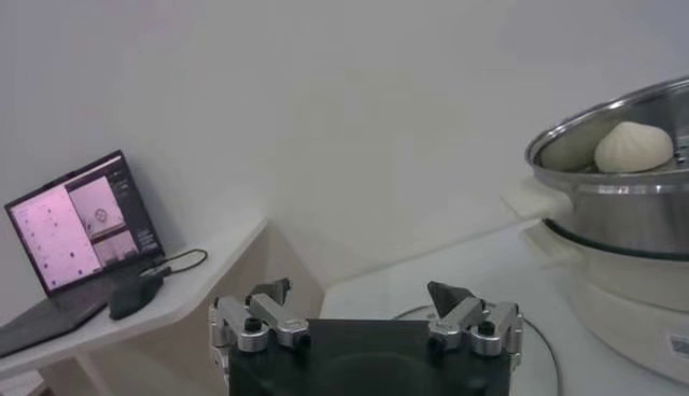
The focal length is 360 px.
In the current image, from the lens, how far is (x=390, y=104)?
2.245ft

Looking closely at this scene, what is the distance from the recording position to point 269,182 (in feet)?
2.503

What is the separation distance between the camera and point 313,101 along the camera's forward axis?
0.701 metres

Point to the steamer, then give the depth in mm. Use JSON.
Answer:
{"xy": [624, 198], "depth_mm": 279}

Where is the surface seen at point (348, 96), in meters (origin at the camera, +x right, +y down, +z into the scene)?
(0.004, -0.201, 0.690)

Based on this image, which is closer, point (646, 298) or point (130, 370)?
point (646, 298)

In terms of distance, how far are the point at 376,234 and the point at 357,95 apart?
290 mm

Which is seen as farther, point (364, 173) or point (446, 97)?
point (364, 173)

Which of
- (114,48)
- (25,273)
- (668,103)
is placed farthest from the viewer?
(25,273)

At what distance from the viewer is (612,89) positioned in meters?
0.624

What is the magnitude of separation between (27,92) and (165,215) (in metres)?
0.394

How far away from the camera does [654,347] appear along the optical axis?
13.01 inches

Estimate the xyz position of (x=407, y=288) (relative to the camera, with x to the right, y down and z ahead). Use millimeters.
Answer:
(116, 169, 669)

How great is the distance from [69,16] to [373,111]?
64.7 cm

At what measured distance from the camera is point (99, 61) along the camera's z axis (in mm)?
732

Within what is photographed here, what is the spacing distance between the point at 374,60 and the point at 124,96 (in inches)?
20.99

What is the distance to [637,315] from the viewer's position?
13.00 inches

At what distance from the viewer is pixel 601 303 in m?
0.366
